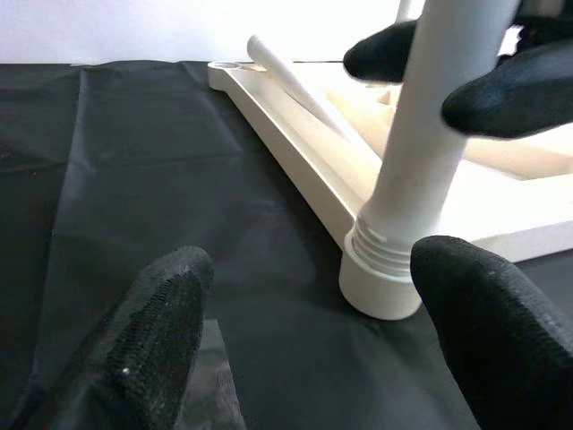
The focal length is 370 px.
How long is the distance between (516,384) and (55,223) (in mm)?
282

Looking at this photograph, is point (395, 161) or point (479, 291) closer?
point (479, 291)

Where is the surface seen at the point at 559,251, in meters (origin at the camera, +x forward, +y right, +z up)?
(0.277, 0.210, -0.028)

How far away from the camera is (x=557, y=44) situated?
0.396ft

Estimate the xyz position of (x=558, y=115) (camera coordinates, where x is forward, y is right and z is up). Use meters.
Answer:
(0.121, 0.091, 0.034)

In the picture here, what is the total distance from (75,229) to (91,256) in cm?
3.6

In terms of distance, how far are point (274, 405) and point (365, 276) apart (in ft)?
0.258

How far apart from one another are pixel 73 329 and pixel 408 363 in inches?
6.80

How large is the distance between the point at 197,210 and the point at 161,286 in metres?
0.217

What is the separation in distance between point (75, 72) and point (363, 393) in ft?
2.017

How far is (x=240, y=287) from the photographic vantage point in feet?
0.725

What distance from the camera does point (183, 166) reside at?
341mm

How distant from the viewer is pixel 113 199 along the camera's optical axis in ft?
0.940

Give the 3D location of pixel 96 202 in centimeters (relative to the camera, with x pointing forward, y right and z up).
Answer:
(28.0, -14.9, 1.0)

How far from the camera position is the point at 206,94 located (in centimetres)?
51.5

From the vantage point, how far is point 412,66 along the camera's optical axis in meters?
0.147

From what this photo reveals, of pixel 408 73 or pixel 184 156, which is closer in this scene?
pixel 408 73

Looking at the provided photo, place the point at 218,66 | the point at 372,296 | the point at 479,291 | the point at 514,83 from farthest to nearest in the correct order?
1. the point at 218,66
2. the point at 372,296
3. the point at 514,83
4. the point at 479,291

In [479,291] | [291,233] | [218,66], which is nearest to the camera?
[479,291]

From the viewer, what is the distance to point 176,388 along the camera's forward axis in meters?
0.071

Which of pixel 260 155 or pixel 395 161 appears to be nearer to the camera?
pixel 395 161

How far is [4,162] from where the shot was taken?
0.321 meters

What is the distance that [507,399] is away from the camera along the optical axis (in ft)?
0.209
